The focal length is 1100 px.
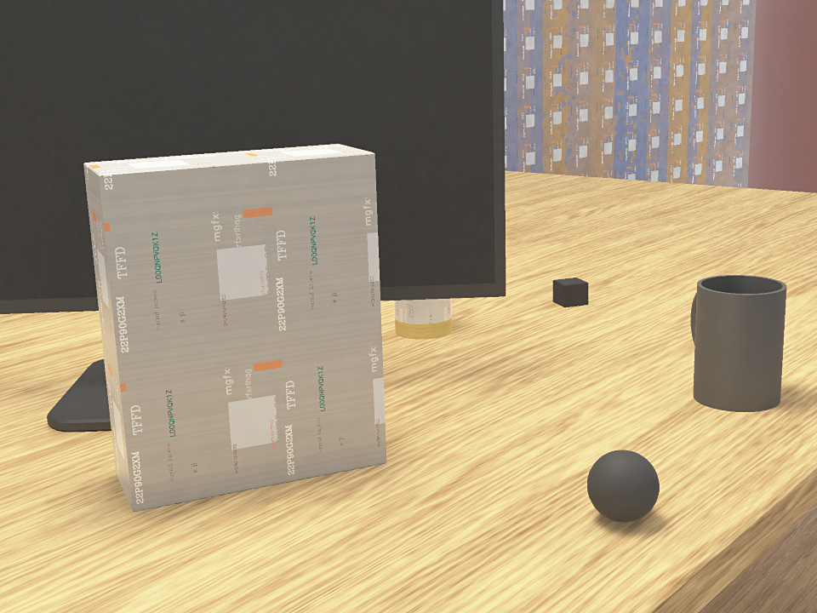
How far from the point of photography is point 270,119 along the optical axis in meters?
0.861

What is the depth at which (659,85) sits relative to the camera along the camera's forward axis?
5.420 metres

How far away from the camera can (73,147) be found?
0.863m

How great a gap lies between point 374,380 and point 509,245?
0.771 meters

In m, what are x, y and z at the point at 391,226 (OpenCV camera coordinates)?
(-0.014, -0.064, 0.884)

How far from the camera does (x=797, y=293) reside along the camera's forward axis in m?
1.184

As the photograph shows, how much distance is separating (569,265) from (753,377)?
539 mm

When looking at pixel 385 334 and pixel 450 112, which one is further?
pixel 385 334

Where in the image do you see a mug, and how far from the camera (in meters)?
(738, 342), 0.823 meters

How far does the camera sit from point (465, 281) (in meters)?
0.896

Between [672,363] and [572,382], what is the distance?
0.105 m

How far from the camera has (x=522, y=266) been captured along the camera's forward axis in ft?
4.455

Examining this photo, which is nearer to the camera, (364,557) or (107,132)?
(364,557)

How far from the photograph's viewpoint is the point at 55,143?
2.828 feet

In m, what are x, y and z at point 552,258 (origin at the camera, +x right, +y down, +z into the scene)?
(0.183, -0.061, 1.396)

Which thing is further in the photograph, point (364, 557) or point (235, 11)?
point (235, 11)

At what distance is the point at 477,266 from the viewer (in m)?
0.893

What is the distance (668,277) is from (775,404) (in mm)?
442

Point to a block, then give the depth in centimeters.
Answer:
[570,292], 115.2 centimeters
